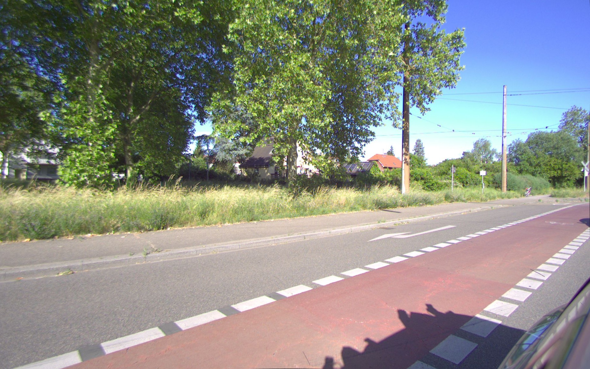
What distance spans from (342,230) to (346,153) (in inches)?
435

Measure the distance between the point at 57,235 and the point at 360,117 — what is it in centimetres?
1494

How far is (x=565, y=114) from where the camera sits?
62273mm

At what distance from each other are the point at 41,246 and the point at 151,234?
213 cm

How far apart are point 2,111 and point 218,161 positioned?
31.1 m

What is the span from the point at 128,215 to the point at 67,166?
5.57 metres

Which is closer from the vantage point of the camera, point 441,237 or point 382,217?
point 441,237

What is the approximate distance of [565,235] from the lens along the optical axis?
871cm

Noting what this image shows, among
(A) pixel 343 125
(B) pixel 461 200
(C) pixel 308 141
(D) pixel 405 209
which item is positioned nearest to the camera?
(C) pixel 308 141

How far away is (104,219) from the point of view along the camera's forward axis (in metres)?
7.68

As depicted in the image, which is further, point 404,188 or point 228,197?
point 404,188

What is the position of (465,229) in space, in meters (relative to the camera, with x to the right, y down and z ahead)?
(5.58, 1.51, 9.76)

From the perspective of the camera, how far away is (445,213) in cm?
1406

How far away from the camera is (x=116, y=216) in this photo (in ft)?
26.3

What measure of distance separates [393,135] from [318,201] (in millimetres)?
18828

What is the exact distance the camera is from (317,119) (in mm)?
11587

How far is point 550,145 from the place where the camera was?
168 feet

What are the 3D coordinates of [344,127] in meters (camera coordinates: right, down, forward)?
(3.51, -3.38, 20.07)

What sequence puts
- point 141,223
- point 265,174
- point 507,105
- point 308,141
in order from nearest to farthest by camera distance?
1. point 141,223
2. point 308,141
3. point 507,105
4. point 265,174

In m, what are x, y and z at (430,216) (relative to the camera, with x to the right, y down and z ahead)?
(5.99, 1.48, 13.04)

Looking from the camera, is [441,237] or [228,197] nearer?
[441,237]

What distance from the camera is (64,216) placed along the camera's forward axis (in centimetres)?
705

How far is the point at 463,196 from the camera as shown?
20911 mm
